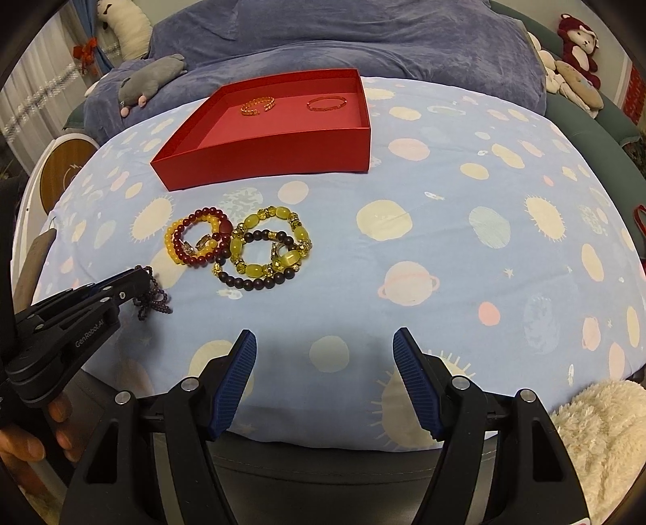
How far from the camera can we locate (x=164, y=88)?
0.77 m

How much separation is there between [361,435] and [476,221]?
0.20 meters

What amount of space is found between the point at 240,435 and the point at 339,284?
0.413 ft

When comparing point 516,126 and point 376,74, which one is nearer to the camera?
point 516,126

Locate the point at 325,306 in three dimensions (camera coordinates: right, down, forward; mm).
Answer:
(1, 23, 169)

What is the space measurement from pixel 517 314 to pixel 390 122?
0.28m

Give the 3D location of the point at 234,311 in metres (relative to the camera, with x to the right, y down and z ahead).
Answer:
(-0.065, 0.029, 0.172)

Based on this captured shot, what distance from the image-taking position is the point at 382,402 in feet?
0.44

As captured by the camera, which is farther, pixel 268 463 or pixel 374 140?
pixel 374 140

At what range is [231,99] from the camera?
351 millimetres

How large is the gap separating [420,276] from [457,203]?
3.63 inches

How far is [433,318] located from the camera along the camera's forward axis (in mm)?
156

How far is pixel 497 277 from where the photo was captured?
165mm

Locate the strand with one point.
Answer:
[156, 302]

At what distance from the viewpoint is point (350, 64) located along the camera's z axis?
2.173ft

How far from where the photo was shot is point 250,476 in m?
0.11

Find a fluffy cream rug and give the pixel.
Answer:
(597, 428)

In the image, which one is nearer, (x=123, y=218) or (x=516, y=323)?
(x=516, y=323)

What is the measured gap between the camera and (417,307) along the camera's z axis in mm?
161
